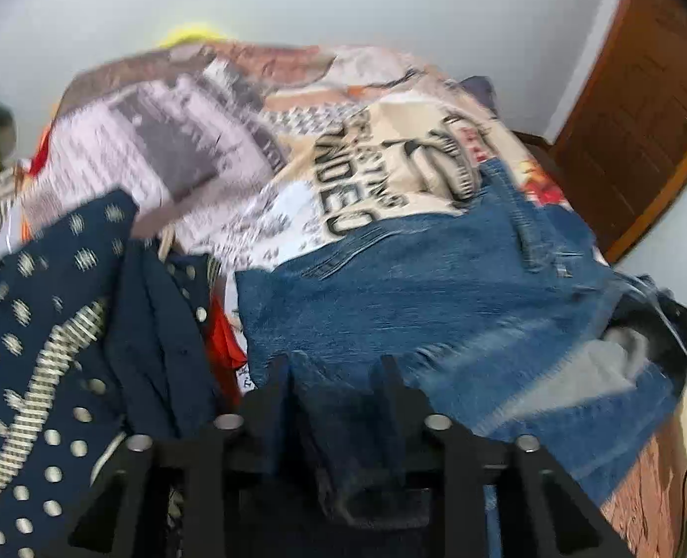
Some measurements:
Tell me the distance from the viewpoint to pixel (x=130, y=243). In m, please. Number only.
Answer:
0.135
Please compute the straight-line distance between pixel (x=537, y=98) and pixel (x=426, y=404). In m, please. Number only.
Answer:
2.033
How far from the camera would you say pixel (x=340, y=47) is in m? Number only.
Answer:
0.414
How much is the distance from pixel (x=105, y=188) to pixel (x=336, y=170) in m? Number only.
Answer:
0.226
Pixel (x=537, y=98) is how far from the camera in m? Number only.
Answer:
1.320
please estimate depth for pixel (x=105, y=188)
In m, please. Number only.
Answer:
0.203
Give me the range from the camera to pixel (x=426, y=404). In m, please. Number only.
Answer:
0.085
